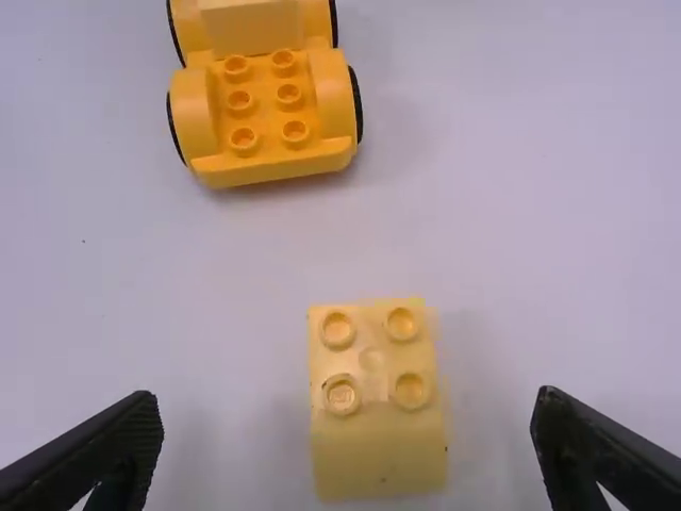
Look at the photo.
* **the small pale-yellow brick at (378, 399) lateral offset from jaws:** Right 0.3 inches
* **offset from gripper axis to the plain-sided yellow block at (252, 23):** Left 1.2 inches, up 3.3 inches
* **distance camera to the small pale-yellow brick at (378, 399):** 3.8 inches
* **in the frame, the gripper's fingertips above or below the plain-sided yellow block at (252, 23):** Below
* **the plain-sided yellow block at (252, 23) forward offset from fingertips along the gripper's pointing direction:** 3.4 inches
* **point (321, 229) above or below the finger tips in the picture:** Above
